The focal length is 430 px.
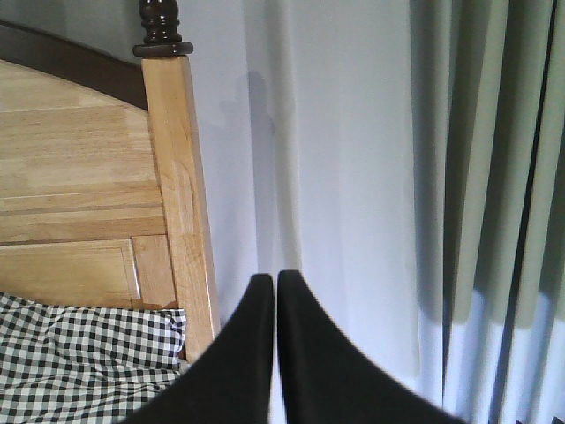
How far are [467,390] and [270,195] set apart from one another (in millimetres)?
748

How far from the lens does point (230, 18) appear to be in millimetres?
791

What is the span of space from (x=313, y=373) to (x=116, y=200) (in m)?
0.74

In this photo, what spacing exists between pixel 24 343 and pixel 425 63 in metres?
0.87

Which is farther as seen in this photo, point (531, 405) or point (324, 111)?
point (531, 405)

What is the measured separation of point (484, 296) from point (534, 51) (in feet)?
1.79

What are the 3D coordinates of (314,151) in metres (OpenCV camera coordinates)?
(0.076, -0.078, 0.811)

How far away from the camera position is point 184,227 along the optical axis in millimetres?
752

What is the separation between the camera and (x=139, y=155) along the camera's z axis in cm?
73.0

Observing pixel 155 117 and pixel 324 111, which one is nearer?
pixel 155 117

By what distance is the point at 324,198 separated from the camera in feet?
2.76

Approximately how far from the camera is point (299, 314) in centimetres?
9.3

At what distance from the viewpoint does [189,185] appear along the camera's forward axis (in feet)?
2.40

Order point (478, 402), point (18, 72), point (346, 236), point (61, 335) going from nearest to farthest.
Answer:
point (18, 72)
point (61, 335)
point (346, 236)
point (478, 402)

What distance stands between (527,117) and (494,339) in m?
0.52

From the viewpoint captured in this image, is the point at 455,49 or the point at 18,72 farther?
the point at 455,49

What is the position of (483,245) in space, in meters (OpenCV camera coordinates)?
(0.479, 0.118, 1.012)

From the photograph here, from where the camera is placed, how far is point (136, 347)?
769 millimetres

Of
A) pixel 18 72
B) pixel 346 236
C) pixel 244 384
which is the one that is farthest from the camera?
pixel 346 236

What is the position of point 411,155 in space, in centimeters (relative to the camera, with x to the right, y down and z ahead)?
(25.7, -7.1, 81.9)

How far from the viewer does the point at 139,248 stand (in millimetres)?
779

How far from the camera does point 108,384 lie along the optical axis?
0.70 metres

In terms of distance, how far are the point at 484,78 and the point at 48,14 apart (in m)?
0.82
